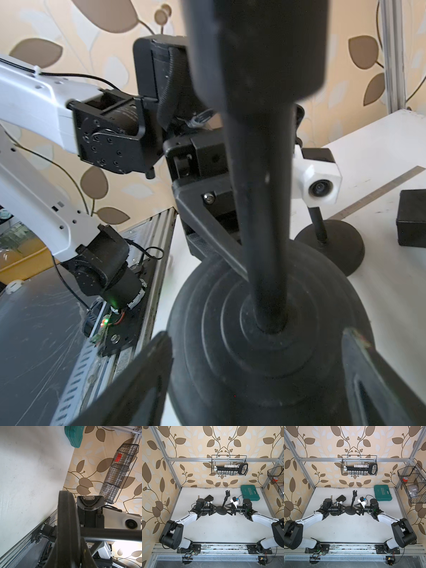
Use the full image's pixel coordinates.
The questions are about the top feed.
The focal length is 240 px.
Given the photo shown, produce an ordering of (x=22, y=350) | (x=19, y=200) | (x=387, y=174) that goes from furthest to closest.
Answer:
1. (x=22, y=350)
2. (x=387, y=174)
3. (x=19, y=200)

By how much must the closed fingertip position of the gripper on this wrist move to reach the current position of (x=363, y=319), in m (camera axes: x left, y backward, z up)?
(-0.059, -0.016, -0.001)

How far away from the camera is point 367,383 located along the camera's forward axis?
6.4 cm

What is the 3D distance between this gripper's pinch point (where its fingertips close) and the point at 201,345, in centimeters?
2.9

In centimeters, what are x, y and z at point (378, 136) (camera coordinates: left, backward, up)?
(-40.9, -52.4, 17.7)

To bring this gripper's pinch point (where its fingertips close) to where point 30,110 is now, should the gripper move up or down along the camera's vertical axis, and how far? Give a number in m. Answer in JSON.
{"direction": "up", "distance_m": 0.152}

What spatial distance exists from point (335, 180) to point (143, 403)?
197 millimetres

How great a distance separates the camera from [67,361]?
47.8 cm

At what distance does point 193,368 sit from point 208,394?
0.037ft

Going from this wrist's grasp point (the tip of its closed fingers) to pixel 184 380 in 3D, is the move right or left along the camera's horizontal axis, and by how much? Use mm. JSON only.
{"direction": "left", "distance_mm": 28}

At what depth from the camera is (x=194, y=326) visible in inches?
4.69

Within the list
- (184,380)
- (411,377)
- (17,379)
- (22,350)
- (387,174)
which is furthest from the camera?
(22,350)

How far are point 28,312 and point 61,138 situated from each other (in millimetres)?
589

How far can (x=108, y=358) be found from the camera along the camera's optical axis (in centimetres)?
43.2

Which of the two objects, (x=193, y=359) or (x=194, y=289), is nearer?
(x=193, y=359)

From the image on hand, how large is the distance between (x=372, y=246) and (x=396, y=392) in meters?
0.332

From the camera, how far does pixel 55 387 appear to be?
44.7cm

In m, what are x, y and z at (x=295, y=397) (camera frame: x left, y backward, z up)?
(-0.035, -0.095, -0.071)

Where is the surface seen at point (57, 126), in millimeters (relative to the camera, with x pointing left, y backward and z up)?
(163, -287, 87)

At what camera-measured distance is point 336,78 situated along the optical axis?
58.6cm

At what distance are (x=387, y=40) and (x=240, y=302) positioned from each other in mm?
737

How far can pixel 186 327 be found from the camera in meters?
0.120

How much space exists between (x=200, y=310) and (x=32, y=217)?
1.227ft

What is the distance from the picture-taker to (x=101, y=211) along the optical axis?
0.795 metres

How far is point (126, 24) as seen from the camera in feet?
1.855

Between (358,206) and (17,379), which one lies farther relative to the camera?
(17,379)

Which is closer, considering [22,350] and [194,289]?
[194,289]
